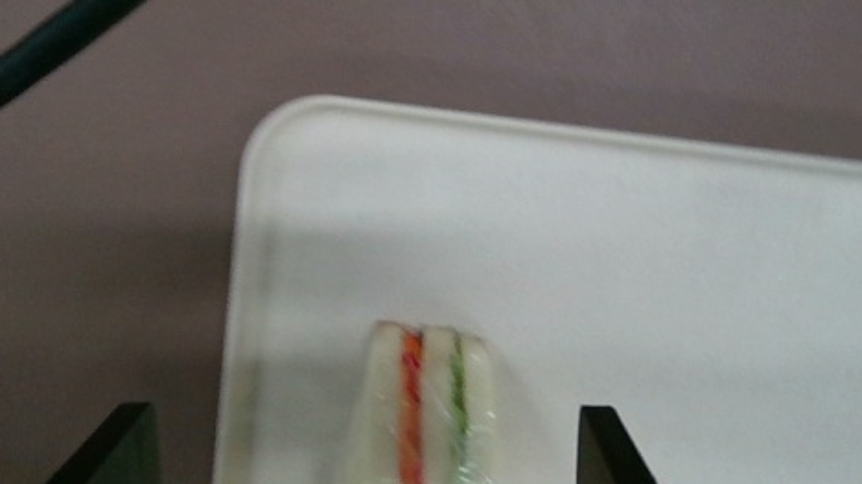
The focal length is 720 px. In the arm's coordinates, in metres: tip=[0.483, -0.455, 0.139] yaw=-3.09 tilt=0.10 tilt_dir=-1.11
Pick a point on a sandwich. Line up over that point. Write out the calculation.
Sandwich: at (426, 472)
Spot straight below the gripper: (409, 290)
Error right in the image ≈ 0.008 m
Error up in the image ≈ -0.052 m
Image right, in the arm's axes = (cos(yaw), sin(yaw)) = (cos(-3.09), sin(-3.09)) = (-0.999, -0.052)
Image up, in the arm's axes = (-sin(yaw), cos(yaw)) = (0.052, -0.999)
Move = error right · image right + error up · image up = 0.008 · (-0.999, -0.052) + (-0.052) · (0.052, -0.999) = (-0.011, 0.052) m
Goal = tip + move = (0.483, -0.455) + (-0.011, 0.052) = (0.472, -0.403) m
Length of the move = √((-0.011)² + 0.052²) = 0.053 m
Lined up to begin with (within 0.02 m)? 0.053 ≥ 0.02, so no
